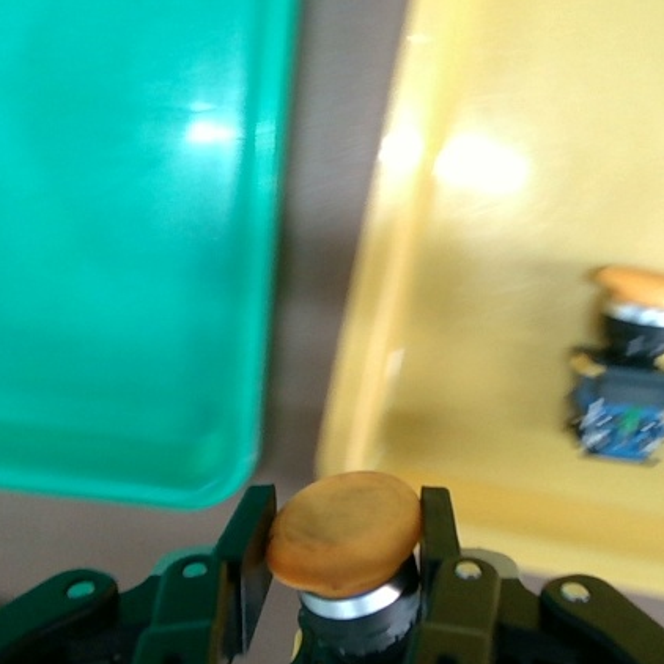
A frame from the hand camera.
Taking the green tray near (88, 76) as reference, the orange-yellow cap near (346, 532) appears on the right side in the photo.
Pushing the green tray near (88, 76) to the orange-yellow cap near (346, 532) moves it, in depth from the camera, closer
Considering only the image's vertical axis, the way the green tray near (88, 76) lies from the orange-yellow cap near (346, 532) is up.
